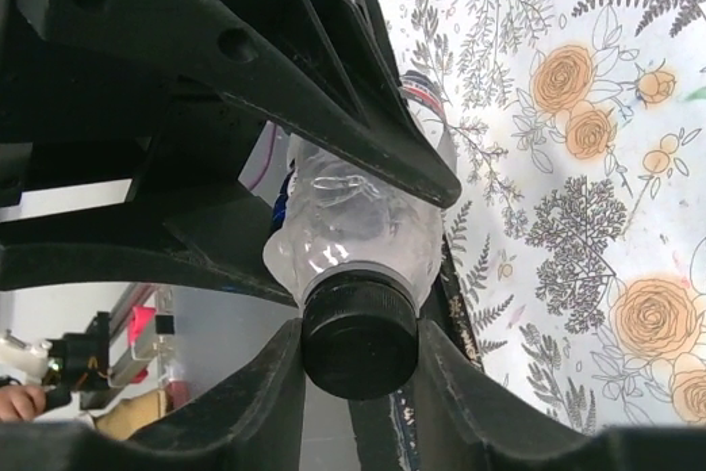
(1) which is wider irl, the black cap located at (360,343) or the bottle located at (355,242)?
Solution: the bottle
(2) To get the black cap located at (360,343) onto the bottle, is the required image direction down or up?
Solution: up
